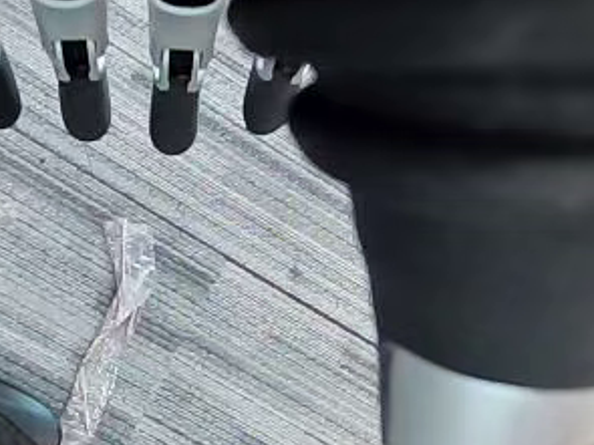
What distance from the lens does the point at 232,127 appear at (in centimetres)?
59.5

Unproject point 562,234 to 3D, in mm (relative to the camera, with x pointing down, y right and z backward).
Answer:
(1, 23, -59)

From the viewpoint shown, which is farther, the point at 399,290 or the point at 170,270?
the point at 170,270

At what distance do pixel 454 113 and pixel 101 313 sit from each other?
0.526m

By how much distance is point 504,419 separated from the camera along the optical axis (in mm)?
72

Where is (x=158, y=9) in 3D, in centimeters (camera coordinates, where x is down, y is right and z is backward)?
(-5.4, -3.6, -15.3)

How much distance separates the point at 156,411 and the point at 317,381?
0.525 ft

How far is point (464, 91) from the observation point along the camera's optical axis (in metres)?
0.053

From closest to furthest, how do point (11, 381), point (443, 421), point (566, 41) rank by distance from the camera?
point (566, 41)
point (443, 421)
point (11, 381)

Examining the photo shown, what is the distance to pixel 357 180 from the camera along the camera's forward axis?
0.066 m

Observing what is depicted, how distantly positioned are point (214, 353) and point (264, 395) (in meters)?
0.065

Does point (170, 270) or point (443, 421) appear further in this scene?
point (170, 270)

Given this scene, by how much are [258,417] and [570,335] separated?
54.4cm

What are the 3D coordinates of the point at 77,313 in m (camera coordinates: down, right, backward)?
(0.083, -0.200, -0.528)

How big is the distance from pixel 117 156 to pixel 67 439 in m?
0.265

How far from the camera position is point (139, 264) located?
550 mm

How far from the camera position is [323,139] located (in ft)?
0.206

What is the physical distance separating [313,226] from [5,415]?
0.340 m

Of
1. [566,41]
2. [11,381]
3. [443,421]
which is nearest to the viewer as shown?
[566,41]

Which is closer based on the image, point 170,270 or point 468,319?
point 468,319

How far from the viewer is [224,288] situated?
0.575 m

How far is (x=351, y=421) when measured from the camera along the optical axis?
2.010 feet

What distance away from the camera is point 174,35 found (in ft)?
0.527
